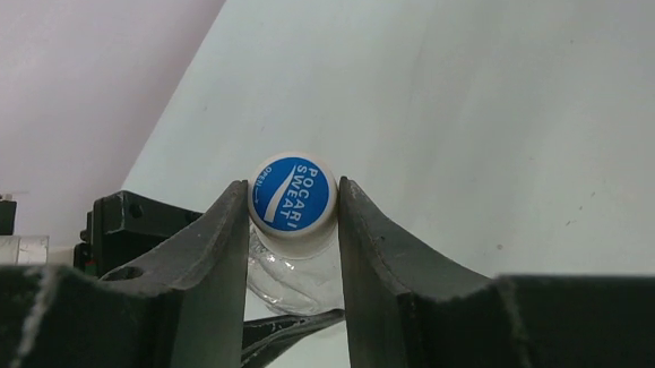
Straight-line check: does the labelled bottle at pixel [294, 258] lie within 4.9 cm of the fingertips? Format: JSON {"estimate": true}
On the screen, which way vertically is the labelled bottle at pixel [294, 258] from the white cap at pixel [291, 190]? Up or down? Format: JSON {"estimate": "down"}
